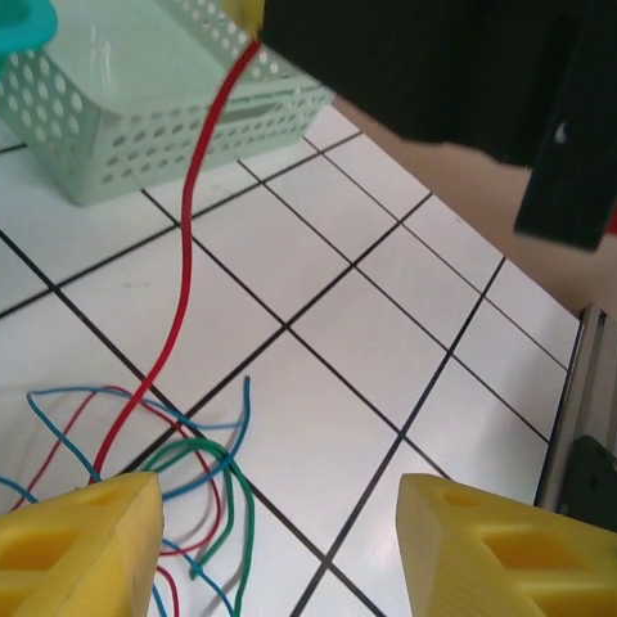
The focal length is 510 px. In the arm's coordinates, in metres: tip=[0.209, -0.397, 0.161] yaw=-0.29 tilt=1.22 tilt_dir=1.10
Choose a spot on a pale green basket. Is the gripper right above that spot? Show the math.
Pale green basket: pixel (121, 142)
Going straight down, the gripper lands: below the picture
Error right in the picture: about -0.053 m
Error up in the picture: about 0.221 m
Picture right, in the arm's axes = (cos(yaw), sin(yaw)) = (cos(-0.29), sin(-0.29)) = (0.958, -0.286)
Picture up, in the arm's axes = (-sin(yaw), cos(yaw)) = (0.286, 0.958)
Move = error right * picture right + error up * picture up = -0.053 * (0.958, -0.286) + 0.221 * (0.286, 0.958) = (0.012, 0.227) m
Target = tip + move = (0.209, -0.397) + (0.012, 0.227) = (0.221, -0.170) m
Length of the move = sqrt(0.012^2 + 0.227^2) = 0.227 m
Lined up (within 0.02 m)? 0.227 >= 0.02, so no
